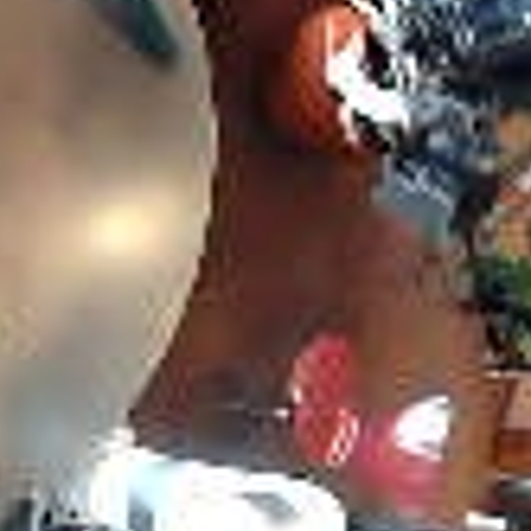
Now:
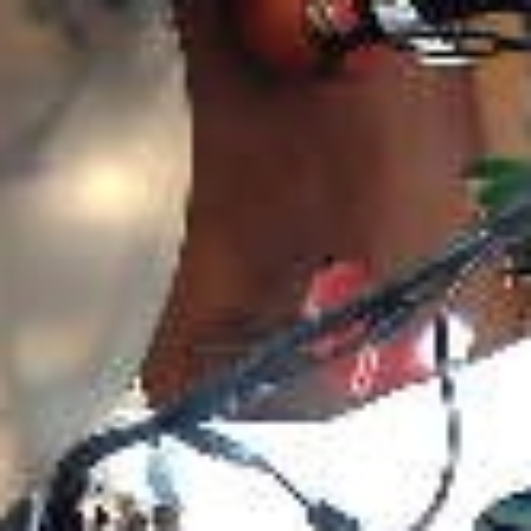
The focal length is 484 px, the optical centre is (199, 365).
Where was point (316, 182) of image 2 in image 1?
[319, 254]
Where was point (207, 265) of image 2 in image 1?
[206, 317]
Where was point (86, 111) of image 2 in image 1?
[124, 155]
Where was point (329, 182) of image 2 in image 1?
[331, 255]
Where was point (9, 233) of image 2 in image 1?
[37, 252]
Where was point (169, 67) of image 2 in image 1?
[203, 126]
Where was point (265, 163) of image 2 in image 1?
[273, 229]
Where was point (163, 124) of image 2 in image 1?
[192, 176]
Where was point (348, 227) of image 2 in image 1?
[345, 303]
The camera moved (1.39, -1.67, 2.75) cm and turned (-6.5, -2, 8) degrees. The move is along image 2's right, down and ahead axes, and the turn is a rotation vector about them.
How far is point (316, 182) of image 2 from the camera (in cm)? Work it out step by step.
Match in image 1: (319, 254)
Lens distortion: too large to triangulate
Depth by eye ≈ 225.3 cm
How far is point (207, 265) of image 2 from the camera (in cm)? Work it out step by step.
Match in image 1: (206, 317)
Lens distortion: small
With the camera's turn undone = (206, 317) rotated by (6.5, 2, -8) degrees = (212, 259)
Parallax in y = 259 - 265 = -6 px, too small to triangulate
Depth by eye ≈ 171.5 cm
